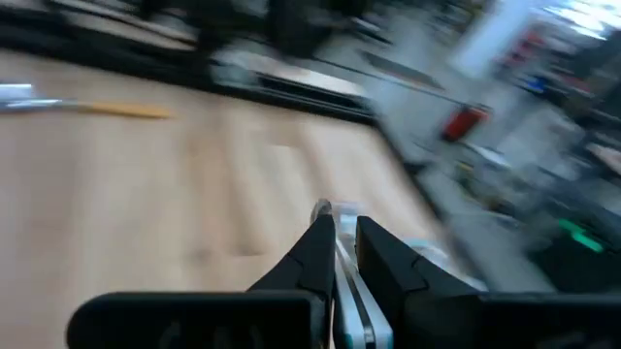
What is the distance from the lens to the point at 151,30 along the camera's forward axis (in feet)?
1.710

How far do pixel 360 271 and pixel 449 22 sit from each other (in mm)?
5996

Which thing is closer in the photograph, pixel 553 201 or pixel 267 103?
pixel 267 103

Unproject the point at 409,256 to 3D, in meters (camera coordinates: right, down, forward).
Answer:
(0.023, 0.019, 0.074)

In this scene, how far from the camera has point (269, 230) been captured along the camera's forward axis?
1.202ft

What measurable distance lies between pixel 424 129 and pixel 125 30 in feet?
10.085

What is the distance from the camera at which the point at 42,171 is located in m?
0.291

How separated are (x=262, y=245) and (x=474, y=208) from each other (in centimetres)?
260.9

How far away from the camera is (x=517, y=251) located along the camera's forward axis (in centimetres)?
239.3

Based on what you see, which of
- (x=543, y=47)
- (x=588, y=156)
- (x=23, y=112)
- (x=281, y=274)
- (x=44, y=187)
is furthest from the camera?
(x=543, y=47)

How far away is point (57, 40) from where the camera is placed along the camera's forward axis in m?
0.396

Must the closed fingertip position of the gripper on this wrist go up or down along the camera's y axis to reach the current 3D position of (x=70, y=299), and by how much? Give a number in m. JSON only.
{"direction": "down", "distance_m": 0.075}

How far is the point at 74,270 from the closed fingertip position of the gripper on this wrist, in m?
0.253

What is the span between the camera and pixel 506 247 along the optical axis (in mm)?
2356

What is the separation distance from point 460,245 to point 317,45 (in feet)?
1.351

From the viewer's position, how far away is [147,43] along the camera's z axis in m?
0.483

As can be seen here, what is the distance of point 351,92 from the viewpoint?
0.730 m

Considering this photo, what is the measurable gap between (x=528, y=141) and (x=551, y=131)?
207mm

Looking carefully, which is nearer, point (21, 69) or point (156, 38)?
point (21, 69)

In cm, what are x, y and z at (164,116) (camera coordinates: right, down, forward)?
(-19.9, -7.9, 41.4)

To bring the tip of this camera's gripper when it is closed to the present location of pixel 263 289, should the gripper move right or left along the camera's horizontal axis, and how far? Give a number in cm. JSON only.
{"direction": "left", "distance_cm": 2.0}

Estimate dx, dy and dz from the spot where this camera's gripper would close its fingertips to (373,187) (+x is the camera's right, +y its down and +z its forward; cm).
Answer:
(8.7, 0.0, 41.7)

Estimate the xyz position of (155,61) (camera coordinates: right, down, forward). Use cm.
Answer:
(-23.5, -16.9, 45.9)

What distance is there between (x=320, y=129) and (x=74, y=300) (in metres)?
0.434

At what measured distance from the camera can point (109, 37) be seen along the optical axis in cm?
45.0

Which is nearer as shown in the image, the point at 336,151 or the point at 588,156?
the point at 336,151

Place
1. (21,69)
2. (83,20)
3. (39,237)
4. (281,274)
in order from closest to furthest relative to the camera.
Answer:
(281,274), (39,237), (21,69), (83,20)
